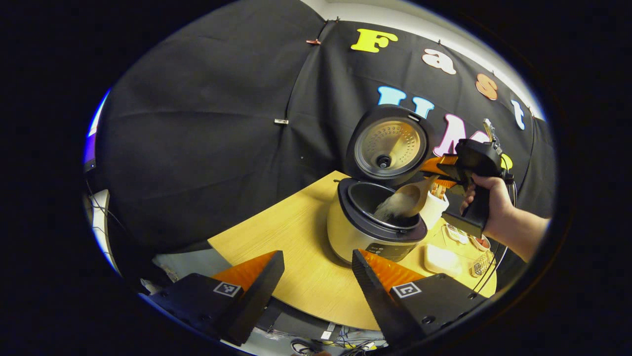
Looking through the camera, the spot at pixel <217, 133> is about 0.57 meters away.
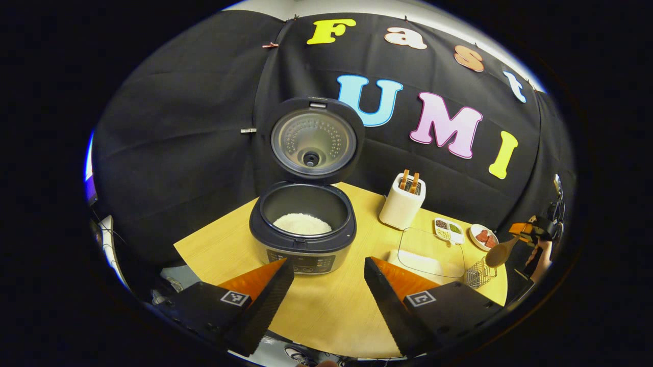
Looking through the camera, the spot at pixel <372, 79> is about 0.62 meters away.
